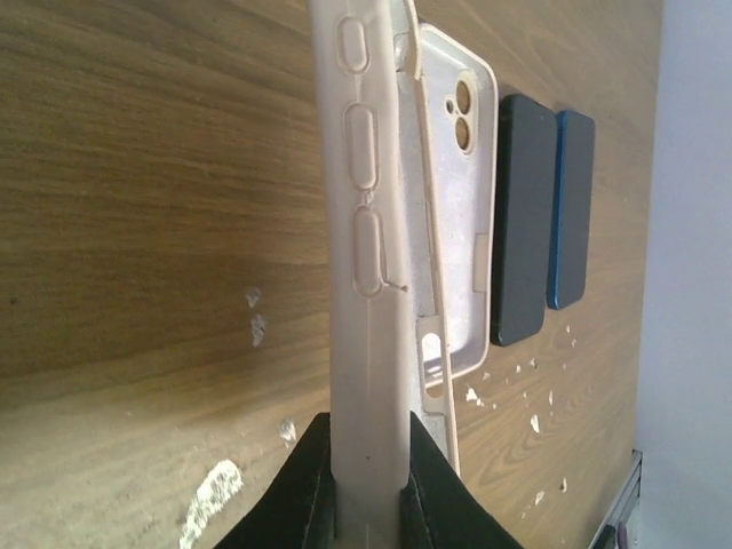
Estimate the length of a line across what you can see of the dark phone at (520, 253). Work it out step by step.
Actual size: about 14.4 cm
Edges: (516, 339), (529, 99)
Size in pixels = sqrt((529 - 516)^2 + (339 - 99)^2) = 240 px
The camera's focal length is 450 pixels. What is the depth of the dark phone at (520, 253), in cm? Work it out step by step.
Distance = focal length * actual size / size in pixels = 450 * 14.4 / 240 = 27.0 cm
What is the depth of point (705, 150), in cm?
61.8
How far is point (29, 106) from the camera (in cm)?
9.2
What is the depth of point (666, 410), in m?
0.681
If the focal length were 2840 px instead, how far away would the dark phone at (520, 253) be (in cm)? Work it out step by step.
Distance = focal length * actual size / size in pixels = 2840 * 14.4 / 240 = 170.4 cm
